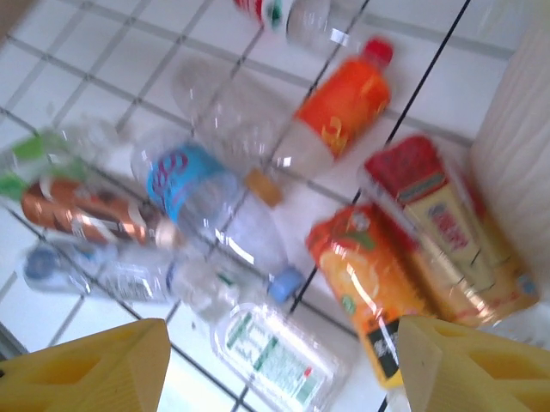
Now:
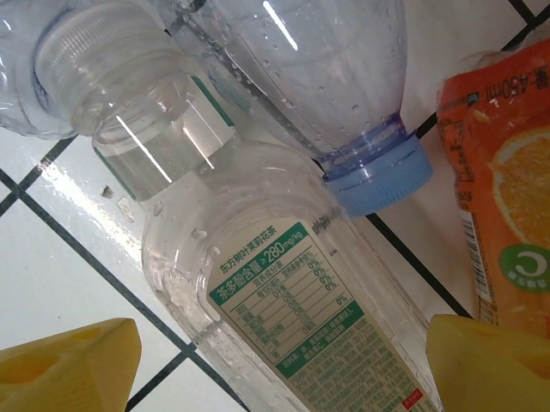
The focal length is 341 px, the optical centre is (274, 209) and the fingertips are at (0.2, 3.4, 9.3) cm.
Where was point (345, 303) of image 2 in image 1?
[270, 338]
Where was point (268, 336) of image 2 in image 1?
[247, 356]
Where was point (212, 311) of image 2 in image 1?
[228, 353]
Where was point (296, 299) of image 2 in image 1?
[253, 341]
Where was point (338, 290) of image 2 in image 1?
[267, 334]
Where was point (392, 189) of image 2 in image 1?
[287, 287]
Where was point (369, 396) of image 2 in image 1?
[290, 373]
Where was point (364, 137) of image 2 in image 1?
[275, 271]
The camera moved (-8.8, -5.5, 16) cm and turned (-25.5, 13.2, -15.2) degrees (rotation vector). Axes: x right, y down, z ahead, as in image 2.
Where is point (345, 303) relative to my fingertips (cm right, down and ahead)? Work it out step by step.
Match in image 1: (270, 338)
Lens distortion: small
Corrected for the turn = (270, 338) rotated by (25.5, -13.2, 15.2) degrees = (179, 167)
Parallax in x = 179 − 345 = -166 px
Pixels from centre = 179 − 274 = -95 px
Depth = (focal length × move right − pixels from centre × move ahead) ÷ parallax = (341 × (-8.8) − (-95) × 16) ÷ (-166) = (-3000.8 − (-1520)) ÷ (-166) = -1480.8 ÷ (-166) = 8.9 cm
Right of the camera = (x − centre x) × depth ÷ focal length = (345 − 274) × 8.9 ÷ 341 = 1.9 cm
Down from the camera = (y − centre y) × depth ÷ focal length = (303 − 209) × 8.9 ÷ 341 = 2.5 cm
From the fingertips = (right, down, depth) − fingertips = (1.9, 2.5, 8.9) − (0.2, 3.4, 9.3) = (1.7, -0.9, -0.4) cm
Between the fingers? yes
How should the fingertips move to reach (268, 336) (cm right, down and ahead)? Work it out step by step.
Match in image 1: (247, 356)
Lens distortion: small
Corrected for the turn = (247, 356) rotated by (25.5, -13.2, 15.2) degrees = (153, 178)
Parallax in y = 178 − 336 = -158 px
Pixels from centre = 178 − 209 = -31 px
Depth = (focal length × move down − pixels from centre × move ahead) ÷ parallax = (341 × (-5.5) − (-31) × 16) ÷ (-158) = (-1875.5 − (-496)) ÷ (-158) = -1379.5 ÷ (-158) = 8.7 cm
Right of the camera = (x − centre x) × depth ÷ focal length = (268 − 274) × 8.7 ÷ 341 = -0.2 cm
Down from the camera = (y − centre y) × depth ÷ focal length = (336 − 209) × 8.7 ÷ 341 = 3.2 cm
From the fingertips = (right, down, depth) − fingertips = (-0.2, 3.2, 8.7) − (0.2, 3.4, 9.3) = (-0.4, -0.2, -0.6) cm
Between the fingers? yes
